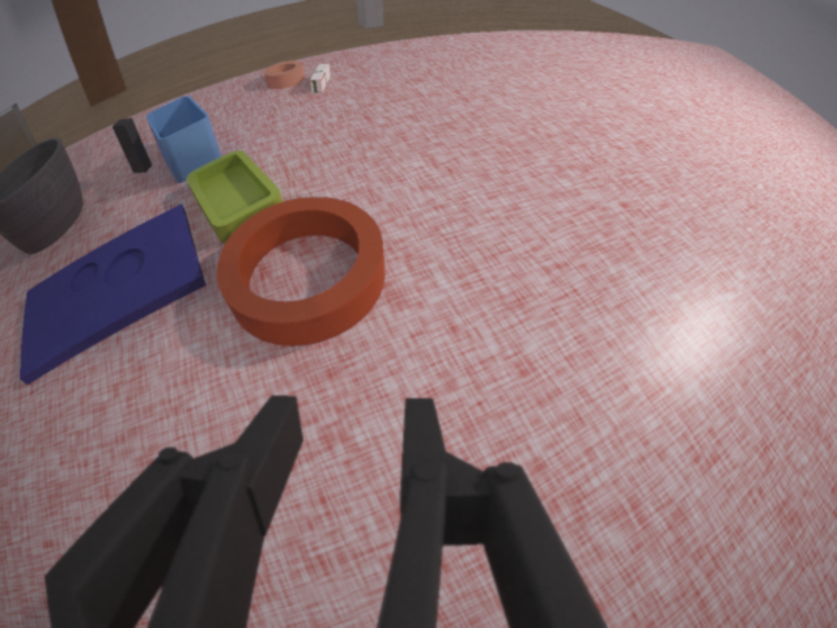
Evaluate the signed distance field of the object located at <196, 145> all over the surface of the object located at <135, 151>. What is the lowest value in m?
0.013 meters
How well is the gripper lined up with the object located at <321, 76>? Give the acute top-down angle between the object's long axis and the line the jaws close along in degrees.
90 degrees
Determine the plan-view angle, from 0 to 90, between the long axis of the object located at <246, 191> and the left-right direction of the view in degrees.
51 degrees
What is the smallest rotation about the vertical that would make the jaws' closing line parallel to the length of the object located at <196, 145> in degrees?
50 degrees
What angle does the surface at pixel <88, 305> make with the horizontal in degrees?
0 degrees
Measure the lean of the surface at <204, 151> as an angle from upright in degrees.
0 degrees
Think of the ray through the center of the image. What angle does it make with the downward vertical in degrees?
35 degrees
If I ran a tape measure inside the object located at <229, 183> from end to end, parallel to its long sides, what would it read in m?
0.082 meters
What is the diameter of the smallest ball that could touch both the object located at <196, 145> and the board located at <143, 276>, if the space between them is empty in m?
0.050 meters
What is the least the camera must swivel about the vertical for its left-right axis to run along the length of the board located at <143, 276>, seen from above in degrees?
32 degrees
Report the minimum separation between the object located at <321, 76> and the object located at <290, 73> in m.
0.021 meters
